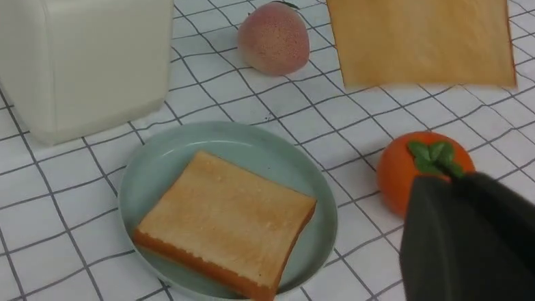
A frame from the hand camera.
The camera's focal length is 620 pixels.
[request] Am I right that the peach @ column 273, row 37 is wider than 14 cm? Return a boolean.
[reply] false
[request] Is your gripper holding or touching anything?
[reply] It doesn't appear to be holding anything, though the dark part at the edge of view is close to the tomato-like object.
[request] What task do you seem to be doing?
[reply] I seem to be moving food items around on a table, though the exact task isn't clear.
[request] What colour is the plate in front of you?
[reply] Pale grey-green
